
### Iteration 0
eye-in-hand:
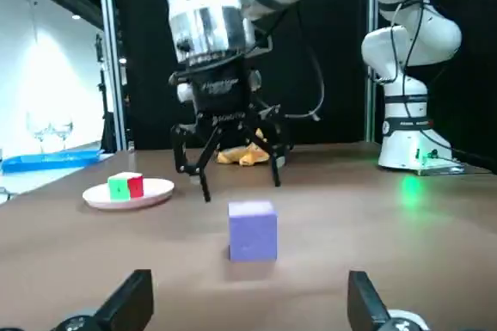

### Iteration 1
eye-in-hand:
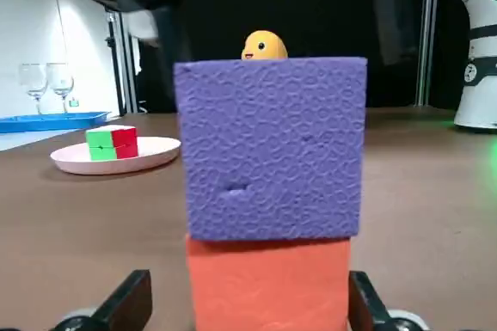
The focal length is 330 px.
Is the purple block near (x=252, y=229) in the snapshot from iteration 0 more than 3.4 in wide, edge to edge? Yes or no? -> No.
